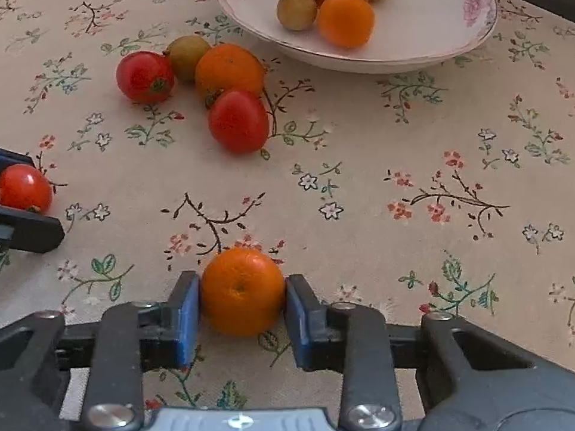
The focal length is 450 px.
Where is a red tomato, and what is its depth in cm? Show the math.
Pixel: (237, 115)
Opposite edges: (215, 100), (265, 142)
Size in pixels = √((265 − 215)² + (142 − 100)²) = 65 px
Actual size ≈ 3.0 cm
Depth = focal length × actual size ÷ size in pixels = 450 × 3.0 ÷ 65 = 20.8 cm
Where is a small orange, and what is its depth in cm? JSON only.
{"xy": [240, 287], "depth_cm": 13.3}
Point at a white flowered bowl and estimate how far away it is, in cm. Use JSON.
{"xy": [439, 10], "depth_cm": 26.4}
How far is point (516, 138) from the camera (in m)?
0.207
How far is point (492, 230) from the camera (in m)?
0.176
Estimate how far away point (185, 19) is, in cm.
29.4
